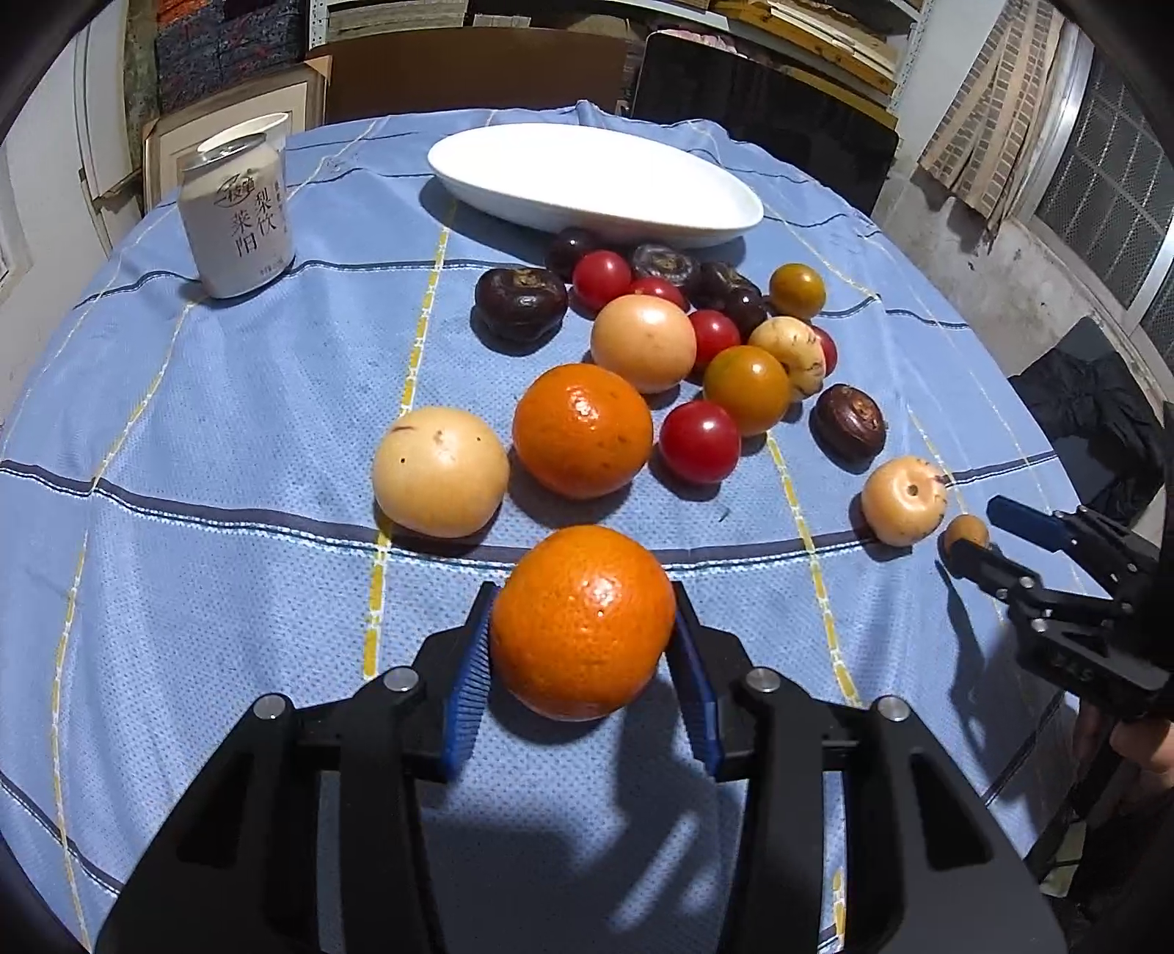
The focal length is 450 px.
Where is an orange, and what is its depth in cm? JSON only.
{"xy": [580, 621], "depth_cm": 8.4}
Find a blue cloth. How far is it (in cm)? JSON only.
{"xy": [250, 594], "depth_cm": 11.6}
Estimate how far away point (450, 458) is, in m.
0.122
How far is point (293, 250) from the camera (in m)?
0.207
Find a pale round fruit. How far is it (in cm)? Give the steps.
Pixel: (442, 465)
Opposite edges: (419, 533), (461, 410)
Size in the image = √((461 − 419)² + (533 − 410)²) = 130 px
True size ≈ 3.8 cm
Distance from the camera = focal length × true size / size in the image = 450 × 3.8 / 130 = 13.2 cm
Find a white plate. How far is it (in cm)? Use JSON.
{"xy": [548, 177], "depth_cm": 30.8}
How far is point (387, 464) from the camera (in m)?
0.122
